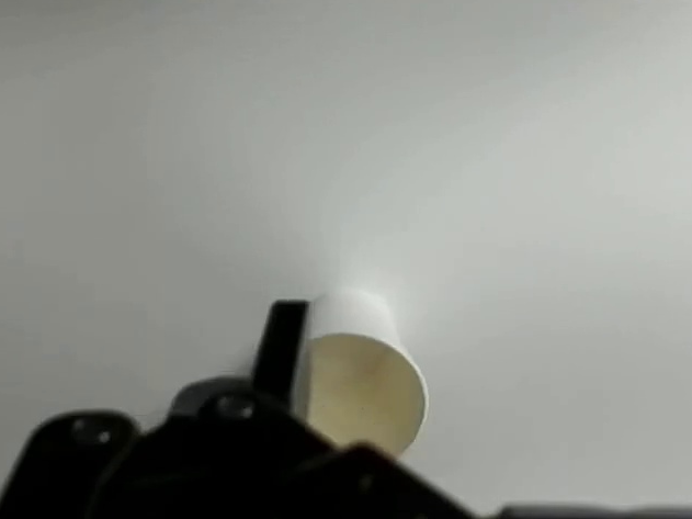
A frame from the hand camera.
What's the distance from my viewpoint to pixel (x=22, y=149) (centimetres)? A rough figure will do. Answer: Roughly 50 centimetres.
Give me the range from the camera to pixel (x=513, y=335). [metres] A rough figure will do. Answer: Roughly 0.54 metres.
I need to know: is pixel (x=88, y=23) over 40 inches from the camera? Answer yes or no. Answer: No.
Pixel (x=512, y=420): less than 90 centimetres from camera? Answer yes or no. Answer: Yes.
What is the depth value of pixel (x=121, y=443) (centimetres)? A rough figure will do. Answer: Roughly 11 centimetres.
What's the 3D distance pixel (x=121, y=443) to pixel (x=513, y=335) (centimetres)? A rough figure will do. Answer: Roughly 45 centimetres.
